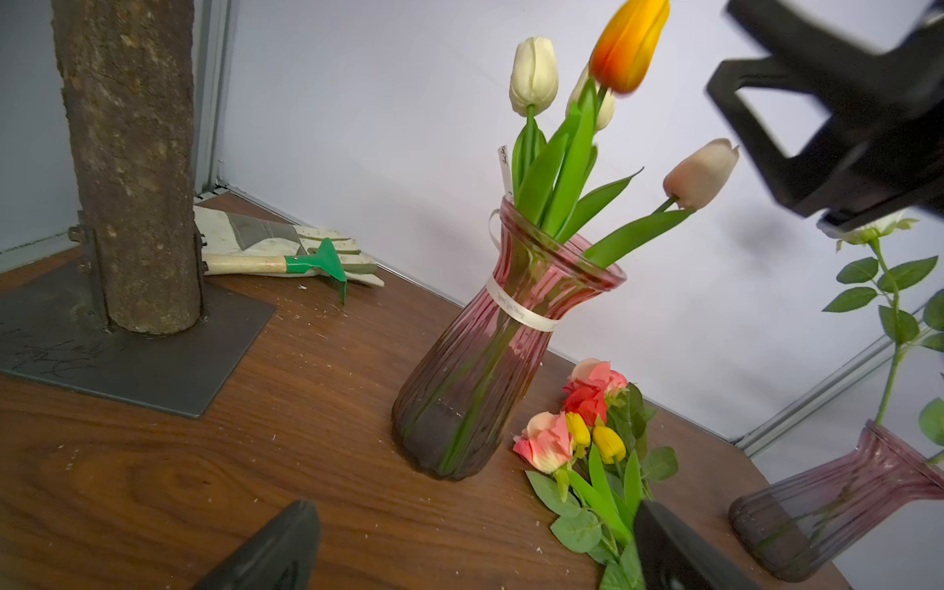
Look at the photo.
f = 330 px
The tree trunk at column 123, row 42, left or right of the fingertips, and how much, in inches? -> 6.9 to the left
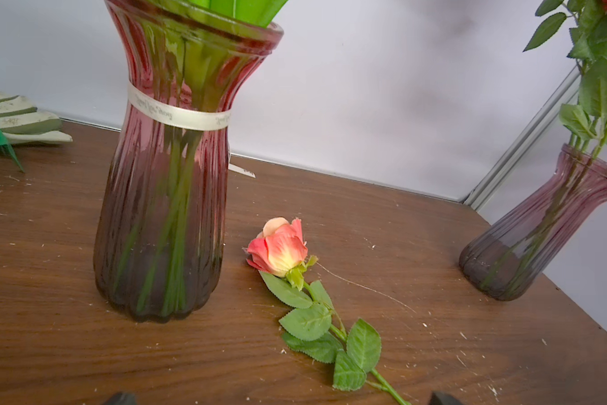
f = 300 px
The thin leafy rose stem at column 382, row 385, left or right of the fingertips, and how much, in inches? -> 3.8 to the right
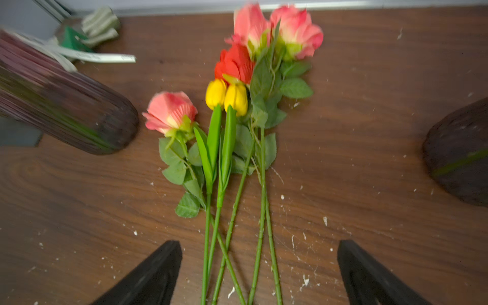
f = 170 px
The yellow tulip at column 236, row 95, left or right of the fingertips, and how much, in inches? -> 0.8 to the left
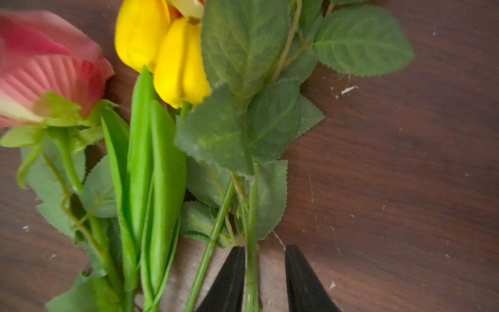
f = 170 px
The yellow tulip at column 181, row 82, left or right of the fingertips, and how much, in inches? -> 1.5 to the left
